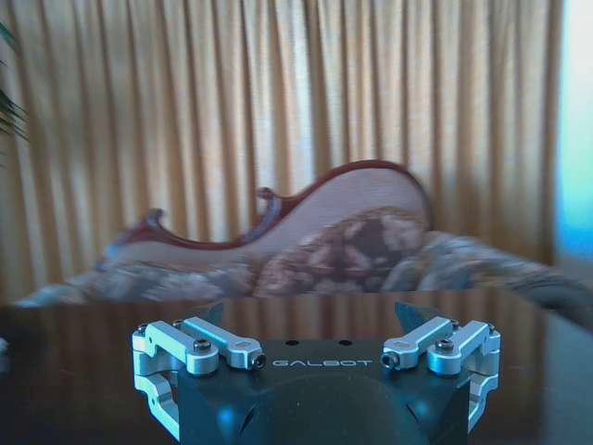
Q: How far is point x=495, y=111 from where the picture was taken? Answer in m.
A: 2.26
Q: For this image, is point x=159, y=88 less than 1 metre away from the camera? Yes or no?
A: No
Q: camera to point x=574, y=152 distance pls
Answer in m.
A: 1.77
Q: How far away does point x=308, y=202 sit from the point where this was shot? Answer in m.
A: 1.79
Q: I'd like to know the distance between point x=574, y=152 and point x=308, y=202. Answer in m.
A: 1.34
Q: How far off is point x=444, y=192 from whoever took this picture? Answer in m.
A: 2.33
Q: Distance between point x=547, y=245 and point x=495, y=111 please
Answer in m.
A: 0.92
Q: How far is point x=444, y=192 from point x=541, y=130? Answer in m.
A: 0.69
